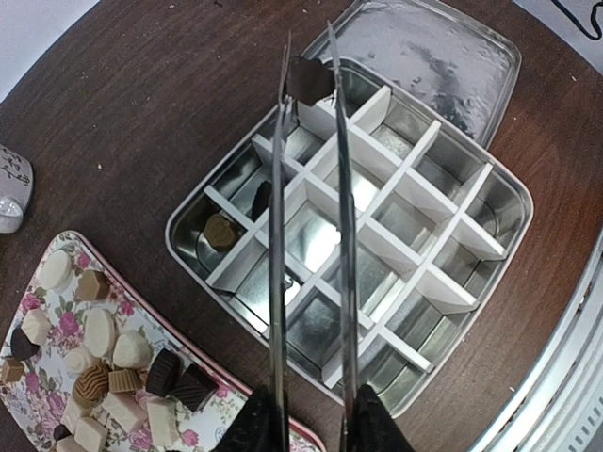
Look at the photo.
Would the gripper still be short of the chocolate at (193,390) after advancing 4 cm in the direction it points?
Yes.

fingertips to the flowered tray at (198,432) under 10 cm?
No.

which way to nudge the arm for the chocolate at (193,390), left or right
Left.

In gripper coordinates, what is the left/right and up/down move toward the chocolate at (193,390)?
Left 8.3 cm; down 9.2 cm.

